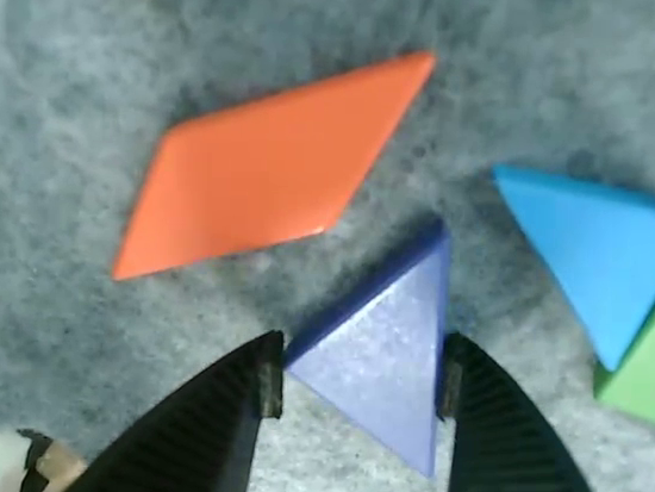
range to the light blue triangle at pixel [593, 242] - 9.3 centimetres
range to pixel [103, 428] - 14.3 centimetres
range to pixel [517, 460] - 8.4 centimetres
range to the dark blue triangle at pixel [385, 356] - 11.0 centimetres
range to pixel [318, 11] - 8.9 centimetres
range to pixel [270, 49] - 9.3 centimetres
